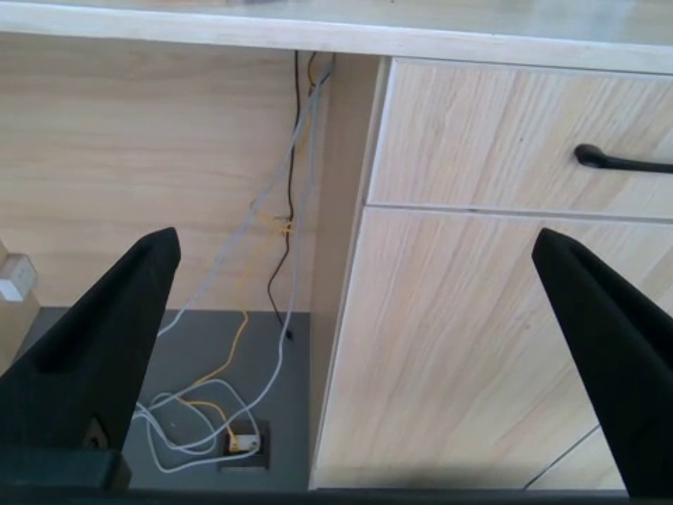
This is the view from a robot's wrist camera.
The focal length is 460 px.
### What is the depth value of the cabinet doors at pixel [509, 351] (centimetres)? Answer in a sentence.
Measured from the camera, the cabinet doors at pixel [509, 351] is 58.3 centimetres away.

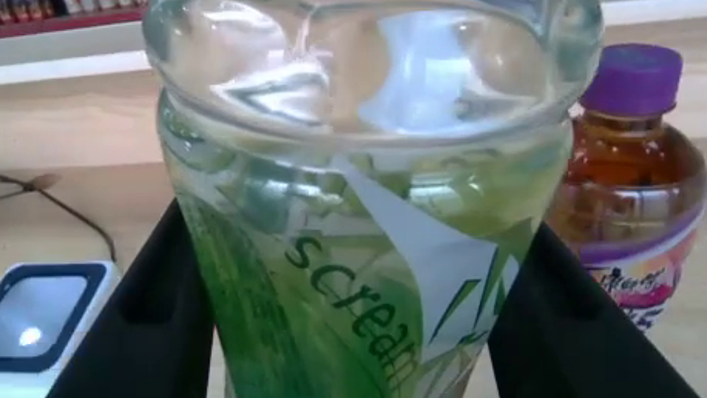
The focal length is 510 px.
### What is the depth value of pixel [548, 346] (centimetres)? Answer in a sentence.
Measured from the camera, pixel [548, 346] is 8.1 centimetres away.

